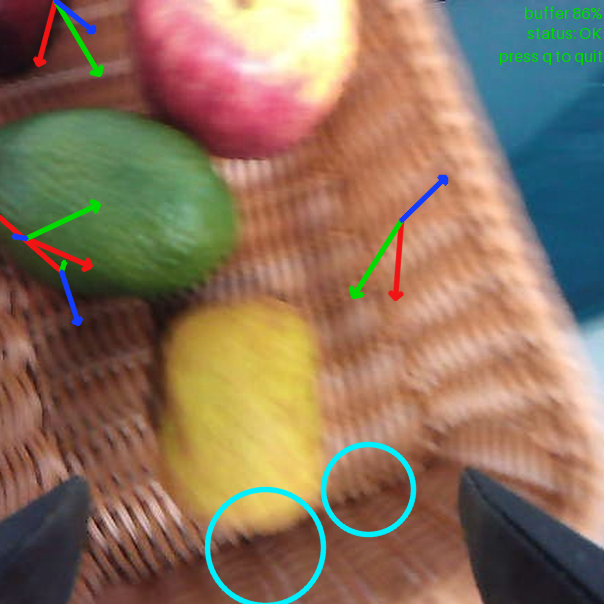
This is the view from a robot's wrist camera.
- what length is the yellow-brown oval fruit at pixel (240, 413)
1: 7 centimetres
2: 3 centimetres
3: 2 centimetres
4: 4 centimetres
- 1
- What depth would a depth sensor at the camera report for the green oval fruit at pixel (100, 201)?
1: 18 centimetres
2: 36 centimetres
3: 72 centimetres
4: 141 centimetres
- 1
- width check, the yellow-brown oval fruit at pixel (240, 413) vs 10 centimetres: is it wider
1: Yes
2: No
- 2
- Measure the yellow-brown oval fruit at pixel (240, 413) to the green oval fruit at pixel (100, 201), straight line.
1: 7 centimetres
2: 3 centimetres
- 1
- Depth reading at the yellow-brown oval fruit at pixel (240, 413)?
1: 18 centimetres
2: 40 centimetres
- 1
